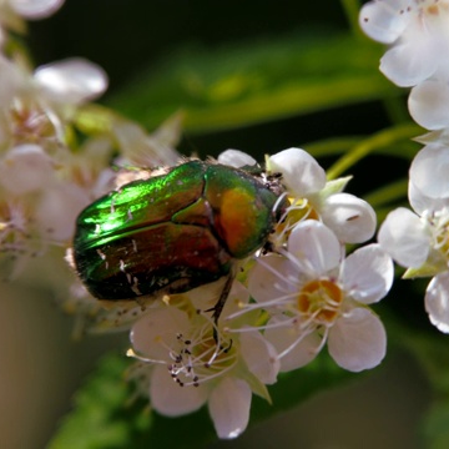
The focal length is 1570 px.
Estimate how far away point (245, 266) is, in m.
0.117
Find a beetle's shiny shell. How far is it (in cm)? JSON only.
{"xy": [171, 231], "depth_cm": 11.7}
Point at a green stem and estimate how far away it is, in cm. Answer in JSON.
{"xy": [373, 146], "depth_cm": 12.8}
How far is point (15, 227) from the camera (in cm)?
13.0
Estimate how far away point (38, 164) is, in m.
0.128
